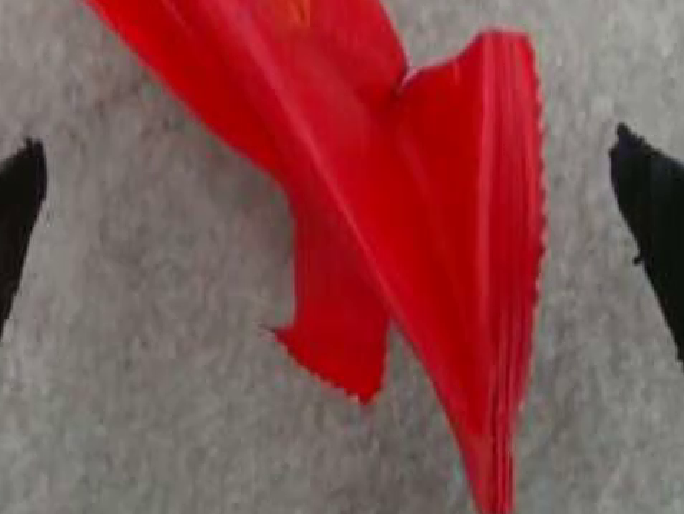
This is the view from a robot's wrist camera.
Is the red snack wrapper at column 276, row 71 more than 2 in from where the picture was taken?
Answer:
Yes
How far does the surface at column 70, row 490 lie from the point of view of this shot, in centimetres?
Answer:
Estimated at 12.9 cm.
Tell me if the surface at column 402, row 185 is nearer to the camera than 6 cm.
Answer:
No
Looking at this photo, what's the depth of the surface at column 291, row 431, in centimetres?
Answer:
Around 13.2 cm.
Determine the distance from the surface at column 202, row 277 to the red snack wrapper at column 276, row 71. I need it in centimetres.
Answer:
Around 4.2 cm, point to point.
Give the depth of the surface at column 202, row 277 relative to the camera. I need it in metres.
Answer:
Estimated at 0.134 m.
